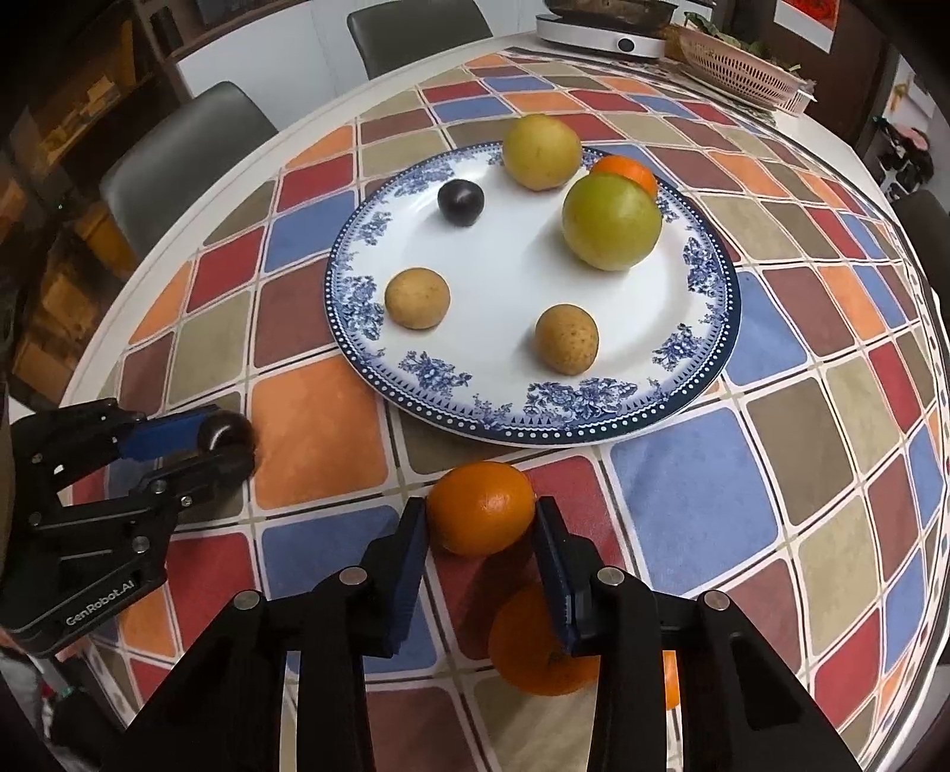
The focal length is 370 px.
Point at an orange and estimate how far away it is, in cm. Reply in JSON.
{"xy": [481, 505], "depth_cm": 10.5}
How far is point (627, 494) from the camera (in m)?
0.130
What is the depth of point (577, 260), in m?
0.171
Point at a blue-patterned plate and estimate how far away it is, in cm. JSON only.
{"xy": [464, 380], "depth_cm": 14.2}
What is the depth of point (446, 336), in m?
0.158
